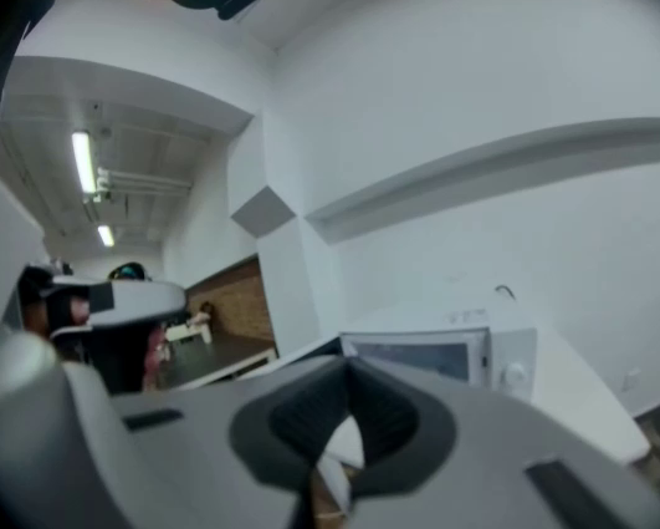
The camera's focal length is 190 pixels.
[INFO] nearer of the point at (221, 137) and the microwave near (449, 354): the microwave near (449, 354)
[INFO] estimated depth of the point at (264, 107): 853 mm
[INFO] the point at (431, 162) camera range: 553 mm
[INFO] the point at (353, 196) depth estimate: 774 mm
